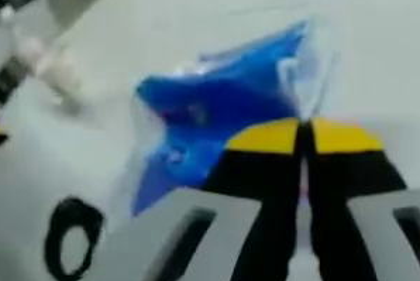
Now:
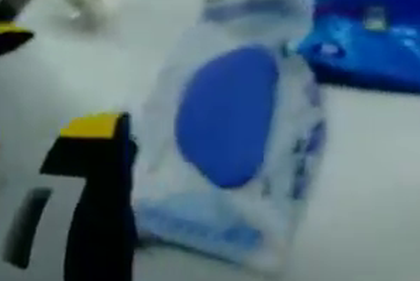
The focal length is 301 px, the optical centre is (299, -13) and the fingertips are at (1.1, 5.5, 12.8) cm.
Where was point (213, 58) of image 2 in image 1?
[158, 146]
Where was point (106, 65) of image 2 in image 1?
[85, 150]
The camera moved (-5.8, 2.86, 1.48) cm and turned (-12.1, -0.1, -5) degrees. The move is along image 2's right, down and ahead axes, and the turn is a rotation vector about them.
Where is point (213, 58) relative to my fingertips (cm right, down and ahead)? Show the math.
Match in image 1: (158, 146)
Lens distortion: too large to triangulate
Depth ≈ 23.2 cm
Right of the camera ≈ -6.9 cm
Down from the camera ≈ 5.8 cm
From the fingertips = (right, down, depth) - fingertips = (-6.9, 5.8, 23.2) - (1.1, 5.5, 12.8) = (-8.0, 0.3, 10.4) cm
Would the fingertips close on that exact spot? no
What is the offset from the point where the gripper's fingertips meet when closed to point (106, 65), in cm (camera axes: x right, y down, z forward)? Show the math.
Match in image 1: (85, 150)
Lens distortion: too large to triangulate
Depth ≈ 27.1 cm
Right of the camera ≈ -21.1 cm
Down from the camera ≈ 8.6 cm
From the fingertips = (right, down, depth) - fingertips = (-21.1, 8.6, 27.1) - (1.1, 5.5, 12.8) = (-22.2, 3.1, 14.3) cm
Would the fingertips close on that exact spot? no
